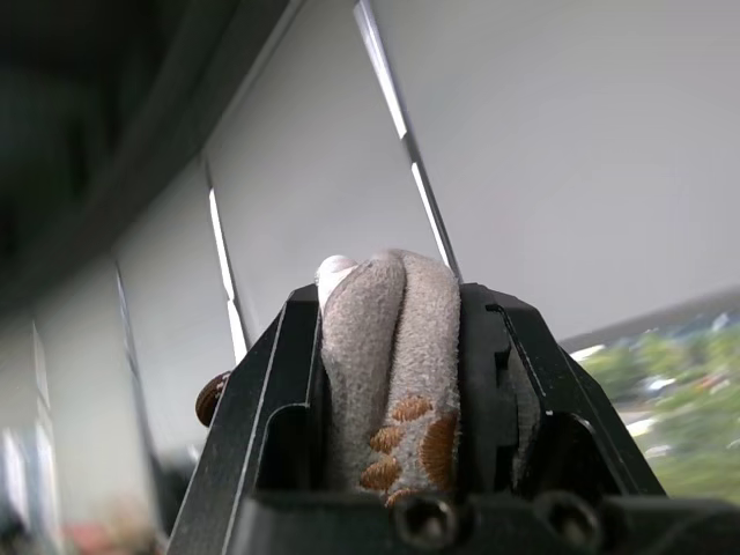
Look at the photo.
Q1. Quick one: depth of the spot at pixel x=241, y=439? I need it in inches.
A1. 2.2 in

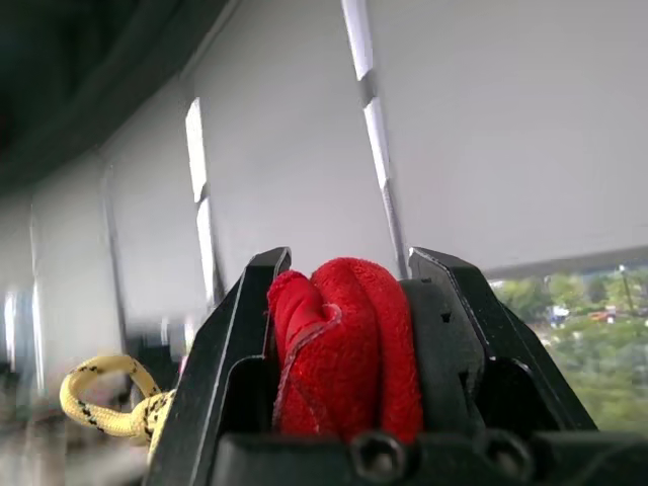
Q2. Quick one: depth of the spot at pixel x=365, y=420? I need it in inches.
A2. 2.4 in

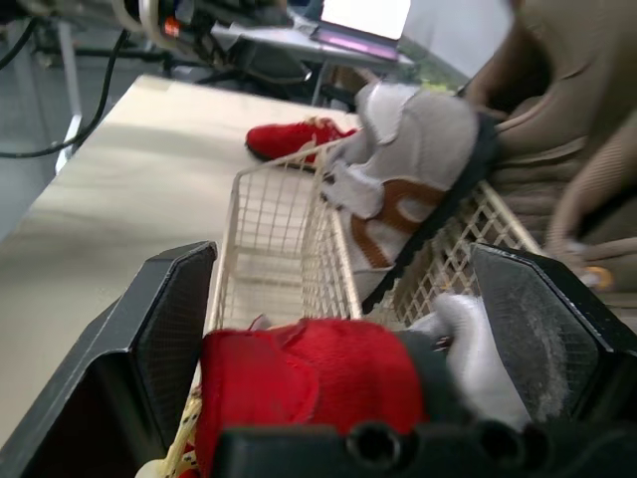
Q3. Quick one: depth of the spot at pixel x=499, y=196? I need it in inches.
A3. 8.7 in

